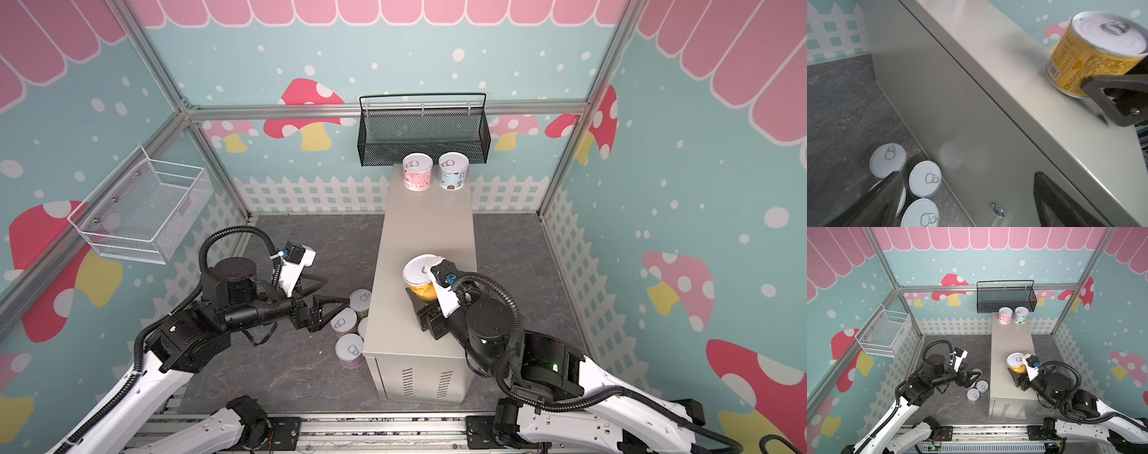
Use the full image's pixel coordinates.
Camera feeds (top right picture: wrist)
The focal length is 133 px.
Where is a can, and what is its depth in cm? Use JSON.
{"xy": [1095, 58], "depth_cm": 13.0}
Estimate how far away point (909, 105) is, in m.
0.337
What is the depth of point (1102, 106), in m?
0.152
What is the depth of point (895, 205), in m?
0.088
